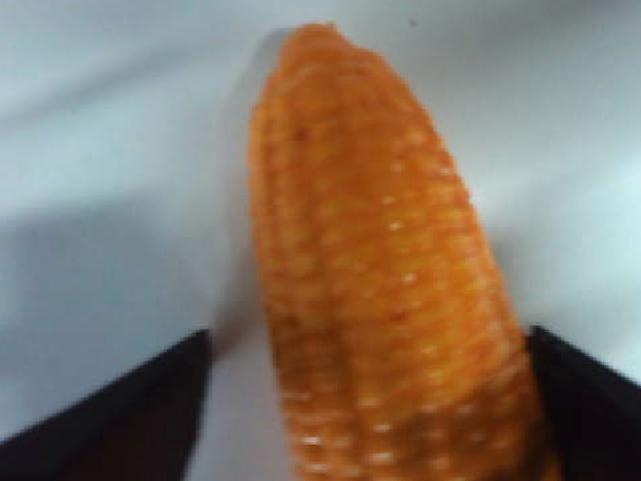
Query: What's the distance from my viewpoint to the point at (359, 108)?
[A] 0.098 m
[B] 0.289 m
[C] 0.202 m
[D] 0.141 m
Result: A
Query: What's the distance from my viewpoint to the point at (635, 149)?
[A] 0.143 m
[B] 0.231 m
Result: A
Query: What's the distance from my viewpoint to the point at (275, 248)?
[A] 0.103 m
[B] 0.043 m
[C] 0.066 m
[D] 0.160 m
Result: A
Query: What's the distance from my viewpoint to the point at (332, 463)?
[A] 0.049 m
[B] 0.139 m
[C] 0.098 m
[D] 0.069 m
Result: C
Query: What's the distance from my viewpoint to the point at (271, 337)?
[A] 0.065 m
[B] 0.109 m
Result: B
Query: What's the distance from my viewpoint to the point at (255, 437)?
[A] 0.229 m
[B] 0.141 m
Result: B
